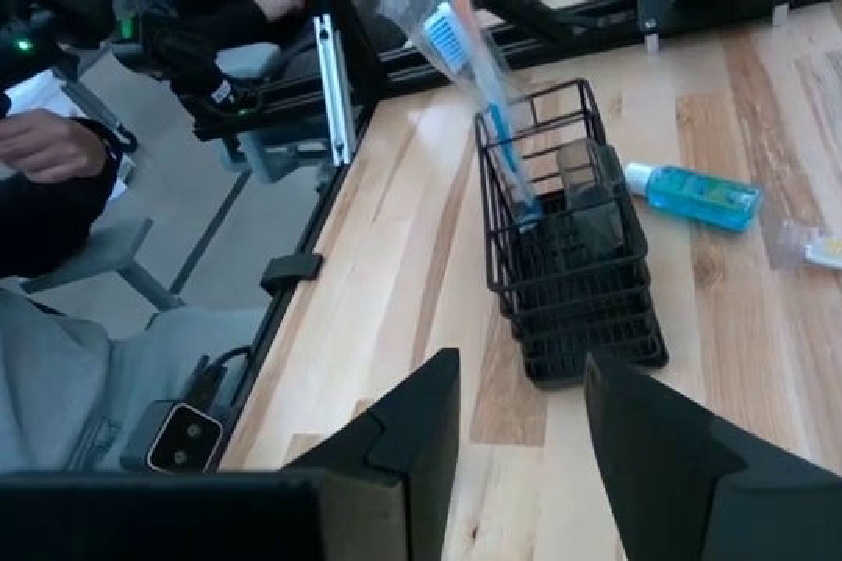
how far to the blue-and-white toothbrush at (x=506, y=152) from the fingertips
Give it in centimetres.
Answer: The gap is 23 centimetres.
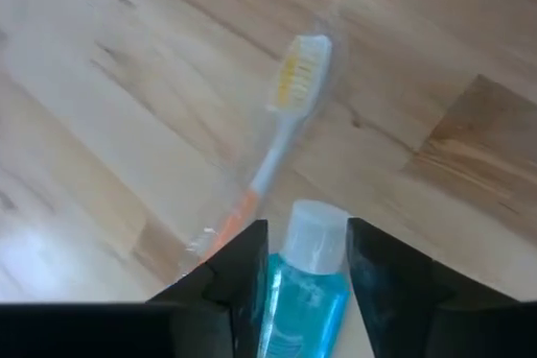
how far to the blue bottle from the fingertips
Give it in centimetres.
Answer: The gap is 3 centimetres.
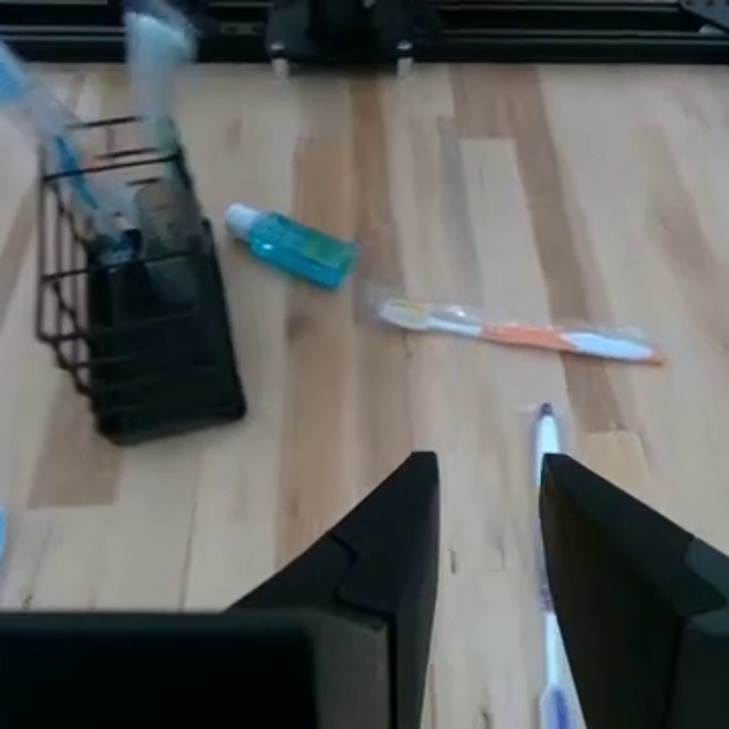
how far to the toothbrushing station from the fingertips
Give it in centimetres.
Answer: The gap is 36 centimetres.
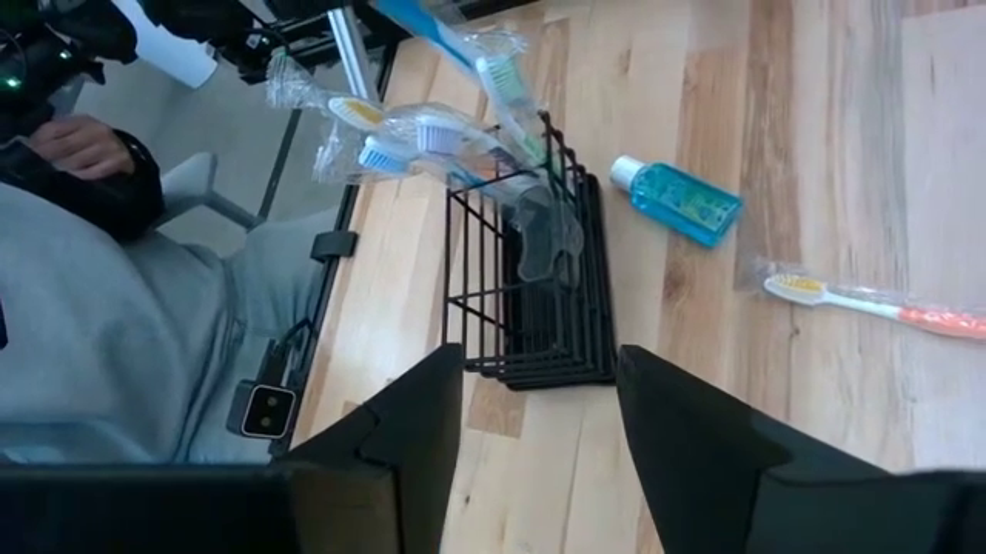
how far to the toothbrushing station at (x=524, y=270) from the fingertips
Give it in centimetres.
Answer: The gap is 19 centimetres.
